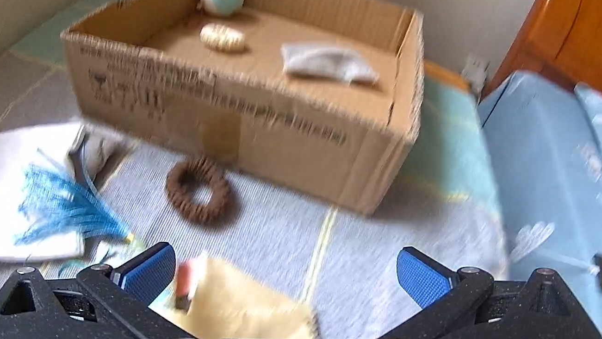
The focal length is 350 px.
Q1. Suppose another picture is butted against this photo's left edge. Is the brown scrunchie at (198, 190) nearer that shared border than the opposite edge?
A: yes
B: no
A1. A

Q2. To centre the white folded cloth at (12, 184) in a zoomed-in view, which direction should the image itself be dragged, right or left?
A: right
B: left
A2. A

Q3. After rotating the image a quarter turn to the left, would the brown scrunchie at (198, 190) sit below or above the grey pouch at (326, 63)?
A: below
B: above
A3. A

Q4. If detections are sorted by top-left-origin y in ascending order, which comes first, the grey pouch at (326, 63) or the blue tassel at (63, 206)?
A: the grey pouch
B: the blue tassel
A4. A

